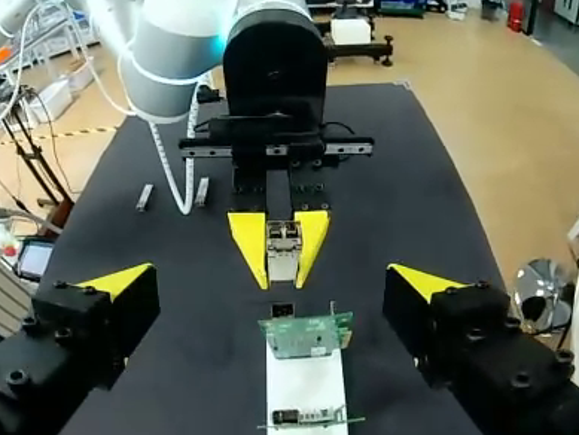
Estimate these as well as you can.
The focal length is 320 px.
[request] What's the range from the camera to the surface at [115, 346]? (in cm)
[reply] 7.6 cm
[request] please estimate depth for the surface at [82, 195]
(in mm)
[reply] 503 mm
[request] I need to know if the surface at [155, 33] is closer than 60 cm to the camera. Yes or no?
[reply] Yes
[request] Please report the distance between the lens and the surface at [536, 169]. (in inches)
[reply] 53.4 in
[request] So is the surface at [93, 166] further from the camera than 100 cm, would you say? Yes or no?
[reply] Yes
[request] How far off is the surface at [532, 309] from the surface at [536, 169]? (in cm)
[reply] 84.0 cm
